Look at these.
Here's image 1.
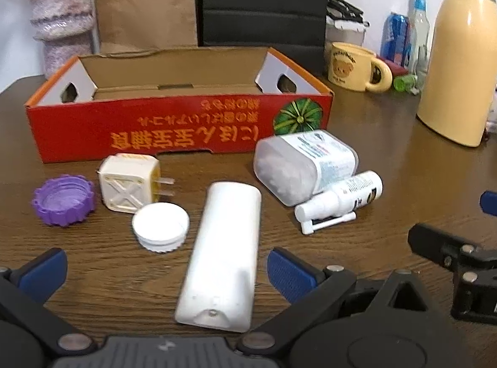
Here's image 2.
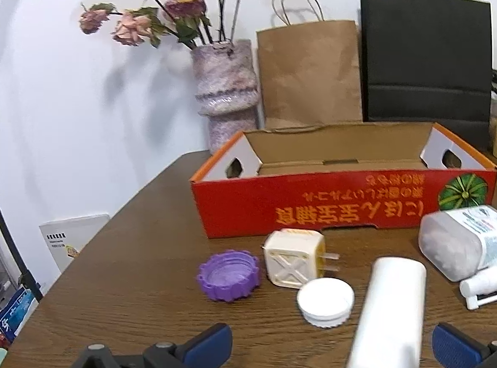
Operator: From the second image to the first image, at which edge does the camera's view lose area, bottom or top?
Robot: Top
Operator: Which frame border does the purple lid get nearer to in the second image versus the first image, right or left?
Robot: Right
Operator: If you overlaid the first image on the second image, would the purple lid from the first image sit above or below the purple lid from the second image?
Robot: Above
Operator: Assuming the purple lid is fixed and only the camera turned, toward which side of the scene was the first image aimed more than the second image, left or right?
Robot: Right
